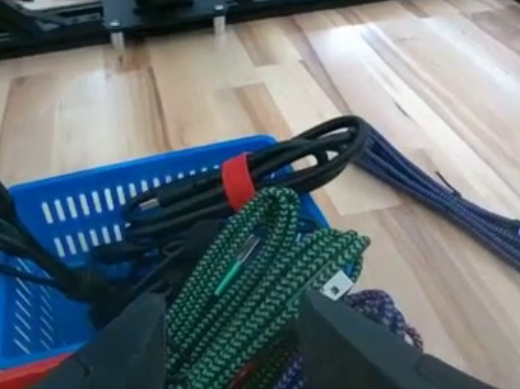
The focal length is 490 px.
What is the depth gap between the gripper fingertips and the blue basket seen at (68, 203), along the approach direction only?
16.2 cm

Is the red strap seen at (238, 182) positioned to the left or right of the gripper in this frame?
Right

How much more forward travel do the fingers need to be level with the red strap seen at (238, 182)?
12.5 cm

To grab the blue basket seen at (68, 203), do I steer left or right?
Left

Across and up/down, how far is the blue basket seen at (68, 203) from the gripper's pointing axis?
Left 7.7 cm / down 2.6 cm

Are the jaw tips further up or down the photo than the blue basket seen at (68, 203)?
Down

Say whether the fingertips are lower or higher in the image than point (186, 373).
Higher

